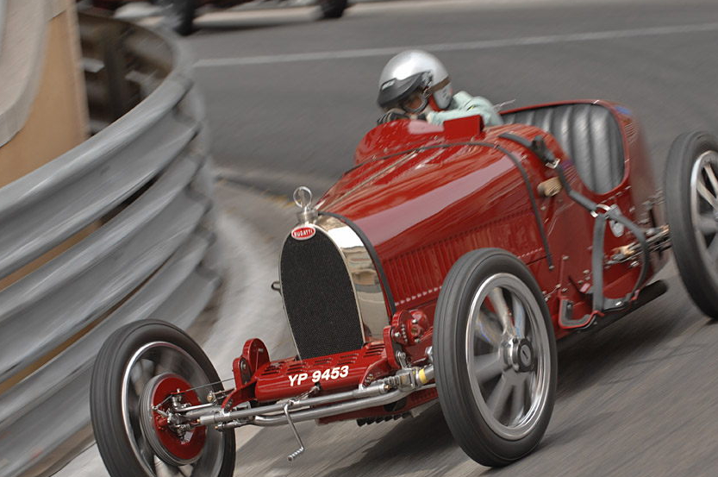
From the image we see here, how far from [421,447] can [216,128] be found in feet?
48.7

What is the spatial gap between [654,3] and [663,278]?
15389mm

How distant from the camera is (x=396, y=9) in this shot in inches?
1340

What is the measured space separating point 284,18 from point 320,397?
27.5 metres

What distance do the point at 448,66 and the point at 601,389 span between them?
15315 mm

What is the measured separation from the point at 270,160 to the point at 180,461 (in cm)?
1234

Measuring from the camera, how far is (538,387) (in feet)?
31.1

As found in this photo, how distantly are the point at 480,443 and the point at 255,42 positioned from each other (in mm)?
24402

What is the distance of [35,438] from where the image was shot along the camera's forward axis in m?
11.1

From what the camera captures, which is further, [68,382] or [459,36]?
[459,36]

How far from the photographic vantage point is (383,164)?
11234 mm

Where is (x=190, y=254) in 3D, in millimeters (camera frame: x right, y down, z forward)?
(-956, 93, 14065)

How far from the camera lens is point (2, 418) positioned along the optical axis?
34.8 ft

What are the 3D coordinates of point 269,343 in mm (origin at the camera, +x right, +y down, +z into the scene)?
(-491, 576, 13536)

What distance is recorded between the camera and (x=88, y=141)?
12351mm

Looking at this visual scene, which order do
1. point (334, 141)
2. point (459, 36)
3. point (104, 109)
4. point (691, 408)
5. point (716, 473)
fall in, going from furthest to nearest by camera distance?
1. point (459, 36)
2. point (334, 141)
3. point (104, 109)
4. point (691, 408)
5. point (716, 473)

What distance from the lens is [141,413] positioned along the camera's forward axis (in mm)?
9649

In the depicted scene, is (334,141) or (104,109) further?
(334,141)

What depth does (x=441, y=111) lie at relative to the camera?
12.2 meters

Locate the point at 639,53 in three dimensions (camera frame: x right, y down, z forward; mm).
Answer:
(2761, -1826, 24335)

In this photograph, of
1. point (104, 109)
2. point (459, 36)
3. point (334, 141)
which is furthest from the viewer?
point (459, 36)

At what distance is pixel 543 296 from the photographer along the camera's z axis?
9.91 m

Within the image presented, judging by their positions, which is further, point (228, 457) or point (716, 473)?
point (228, 457)
